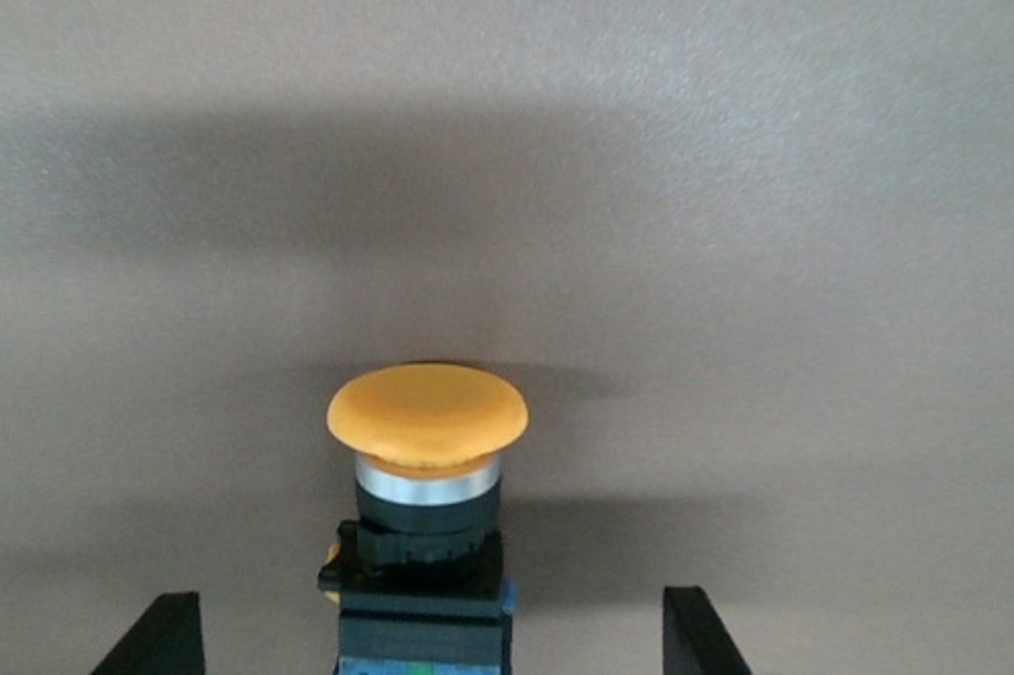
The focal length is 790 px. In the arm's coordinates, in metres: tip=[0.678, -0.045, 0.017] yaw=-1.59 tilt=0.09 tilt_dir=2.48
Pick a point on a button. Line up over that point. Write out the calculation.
Button: at (423, 529)
Where the gripper would land: (432, 604)
Gap right in the image ~ 0.000 m
Gap up in the image ~ 0.021 m
Image right, in the arm's axes = (cos(yaw), sin(yaw)) = (cos(-1.59), sin(-1.59)) = (-0.019, -1.000)
Image up, in the arm's axes = (-sin(yaw), cos(yaw)) = (1.000, -0.019)
Move = gap right * image right + gap up * image up = 0.000 * (-0.019, -1.000) + 0.021 * (1.000, -0.019) = (0.021, 0.000) m
Goal = tip + move = (0.678, -0.045) + (0.021, 0.000) = (0.699, -0.045) m
Distance to move = sqrt(0.021**2 + 0.000**2) = 0.021 m
Lined up before moving (within 0.02 m)? 0.021 >= 0.02, so no
